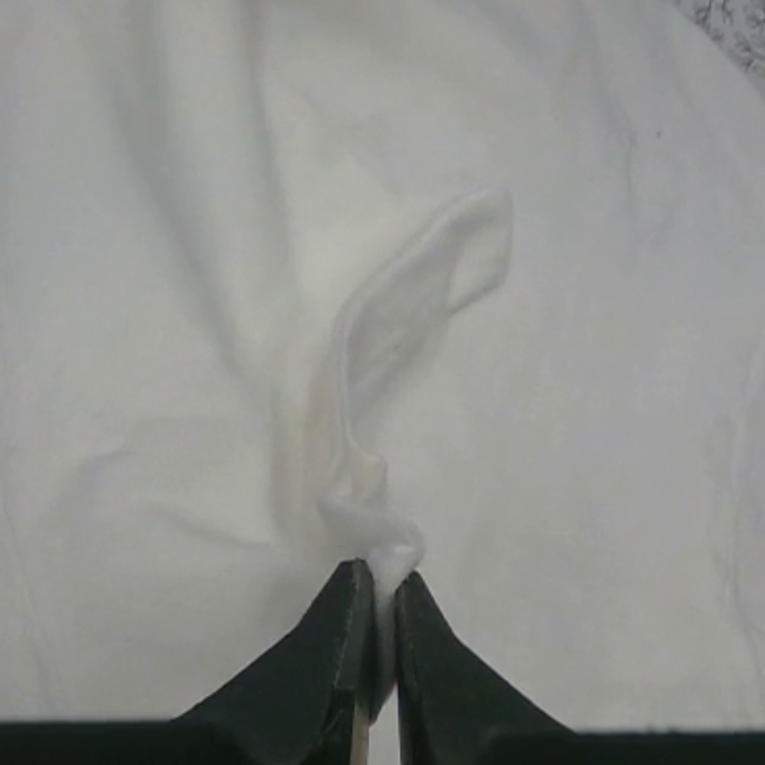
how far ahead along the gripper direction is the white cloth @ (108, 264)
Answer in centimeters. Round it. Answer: 10 cm
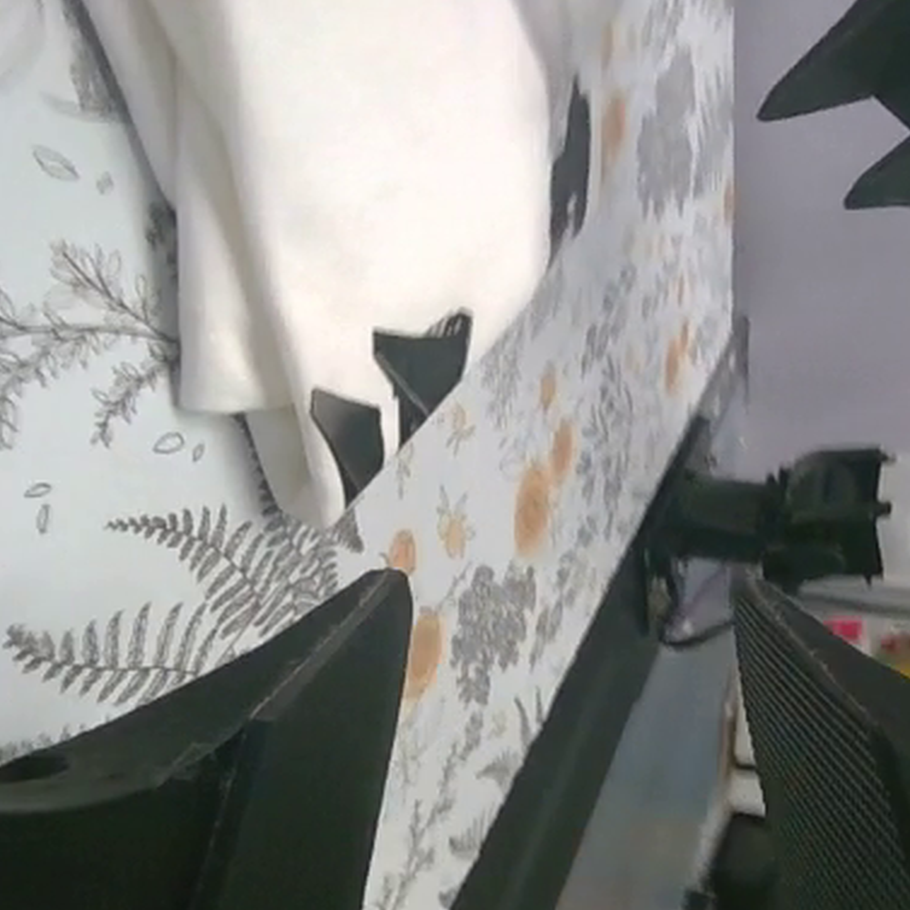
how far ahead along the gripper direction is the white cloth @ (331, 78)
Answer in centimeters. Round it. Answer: 11 cm
